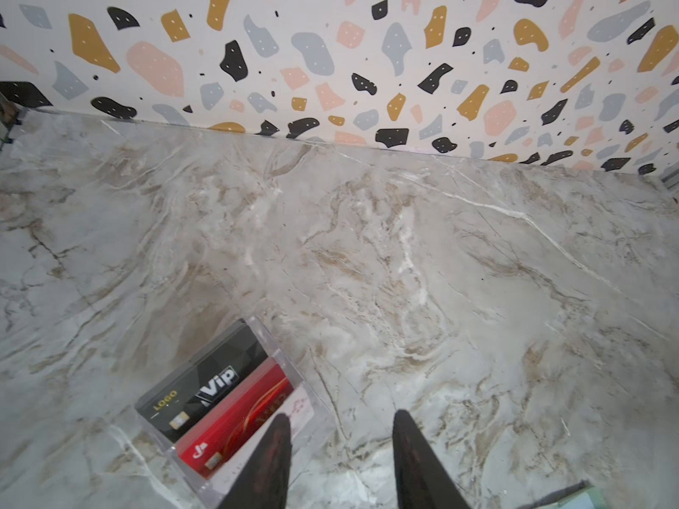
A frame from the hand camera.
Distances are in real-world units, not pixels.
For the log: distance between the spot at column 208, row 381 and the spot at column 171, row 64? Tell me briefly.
Roughly 13.6 inches in a straight line.
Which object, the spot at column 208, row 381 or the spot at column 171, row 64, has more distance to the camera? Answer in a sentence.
That's the spot at column 171, row 64.
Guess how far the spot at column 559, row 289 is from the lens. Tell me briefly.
16.2 inches or so.
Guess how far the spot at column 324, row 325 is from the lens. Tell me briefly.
12.3 inches, roughly.
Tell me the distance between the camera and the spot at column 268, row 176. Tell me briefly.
Around 15.3 inches.
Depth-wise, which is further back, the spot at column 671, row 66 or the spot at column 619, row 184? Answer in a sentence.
The spot at column 619, row 184 is the more distant one.
